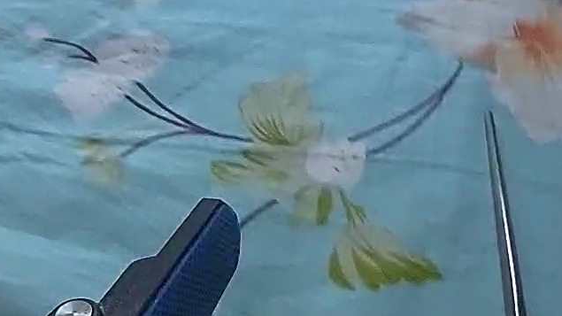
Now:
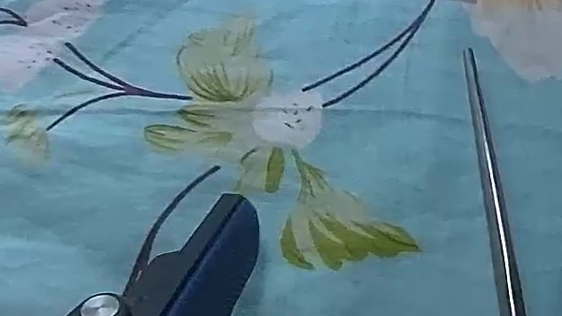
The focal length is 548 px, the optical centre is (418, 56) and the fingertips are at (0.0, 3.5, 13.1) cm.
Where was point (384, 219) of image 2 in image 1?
[414, 251]
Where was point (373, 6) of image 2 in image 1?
[409, 70]
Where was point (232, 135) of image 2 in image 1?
[287, 175]
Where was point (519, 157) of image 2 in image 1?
[529, 206]
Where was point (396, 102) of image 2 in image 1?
[427, 154]
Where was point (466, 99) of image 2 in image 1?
[486, 154]
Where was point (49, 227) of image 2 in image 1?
[121, 242]
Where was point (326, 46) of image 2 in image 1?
[368, 103]
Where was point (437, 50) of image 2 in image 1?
[462, 112]
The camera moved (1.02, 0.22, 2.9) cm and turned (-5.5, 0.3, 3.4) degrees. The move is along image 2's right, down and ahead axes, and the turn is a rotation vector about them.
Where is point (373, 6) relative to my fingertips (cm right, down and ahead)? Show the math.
Same point in image 1: (409, 70)
Lens distortion: small
Corrected for the turn = (409, 70) rotated by (5.5, -0.3, -3.4) degrees = (405, 18)
Disparity in x = 405 - 373 = 32 px
Pixels from centre = 405 - 418 = -13 px
Depth = (focal length * move right - pixels from centre * move ahead) / disparity = (548 * 1.02 - (-13) * 2.9) / 32 = (558.96 - (-37.7)) / 32 = 596.66 / 32 = 18.6 cm
Right of the camera = (x - centre x) * depth / focal length = (373 - 418) * 18.6 / 548 = -1.5 cm
Down from the camera = (y - centre y) * depth / focal length = (6 - 56) * 18.6 / 548 = -1.7 cm
From the fingertips = (right, down, depth) - fingertips = (-1.5, -1.7, 18.6) - (0.0, 3.5, 13.1) = (-1.5, -5.2, 5.5) cm
Between the fingers? no
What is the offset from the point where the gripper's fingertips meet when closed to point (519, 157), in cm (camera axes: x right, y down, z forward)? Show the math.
Same point in image 1: (529, 206)
Lens distortion: too large to triangulate
Depth by eye ~ 15.8 cm
Right of the camera = (x - centre x) * depth / focal length = (519 - 418) * 15.8 / 548 = 2.9 cm
Down from the camera = (y - centre y) * depth / focal length = (157 - 56) * 15.8 / 548 = 2.9 cm
From the fingertips = (right, down, depth) - fingertips = (2.9, 2.9, 15.8) - (0.0, 3.5, 13.1) = (2.9, -0.6, 2.7) cm
Between the fingers? no
